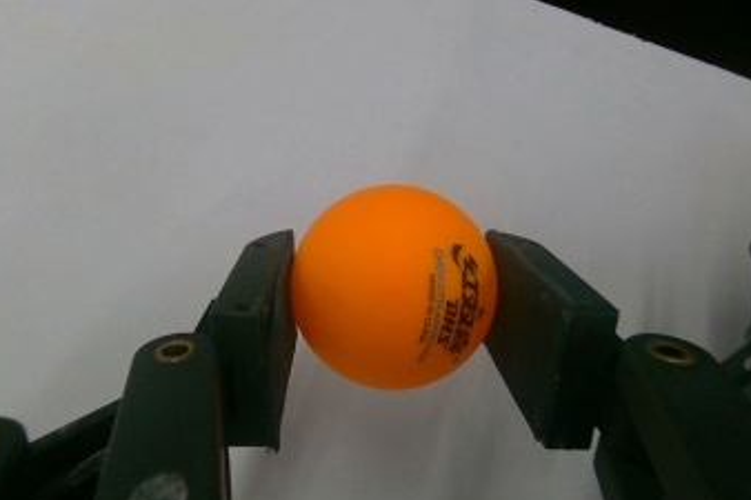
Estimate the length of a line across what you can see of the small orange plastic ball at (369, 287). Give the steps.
Physical span ≈ 3.7 cm
Edge pixels: (292, 287), (496, 287)
Span in pixels = 496 - 292 = 204 px
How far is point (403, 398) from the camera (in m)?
0.145
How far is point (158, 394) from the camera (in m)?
0.062
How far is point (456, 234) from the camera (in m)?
0.083
